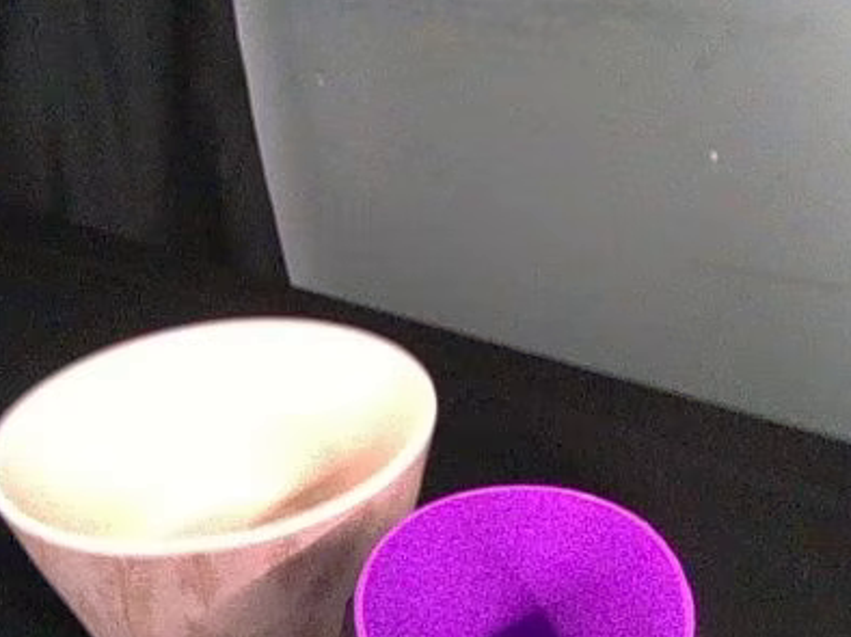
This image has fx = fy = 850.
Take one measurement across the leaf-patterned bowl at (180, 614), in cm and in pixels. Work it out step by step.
True size ~ 12.8 cm
Edges: (71, 610), (410, 357)
Size in the image = sqrt((410 - 71)**2 + (610 - 357)**2) = 423 px
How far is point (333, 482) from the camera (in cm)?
31.9
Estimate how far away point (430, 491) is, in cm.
35.5
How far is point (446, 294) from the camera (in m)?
0.877
